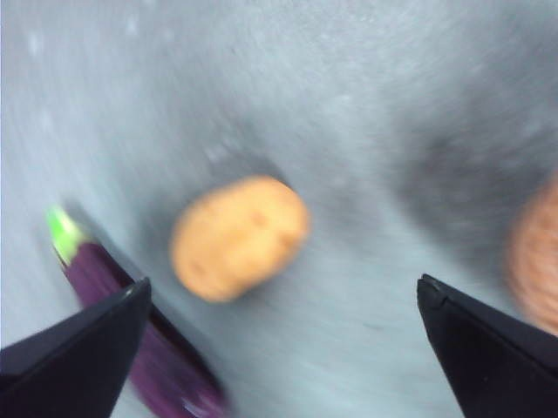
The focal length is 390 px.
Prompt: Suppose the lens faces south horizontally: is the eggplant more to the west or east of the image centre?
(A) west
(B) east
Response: B

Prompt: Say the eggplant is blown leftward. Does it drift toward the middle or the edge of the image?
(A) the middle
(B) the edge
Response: B

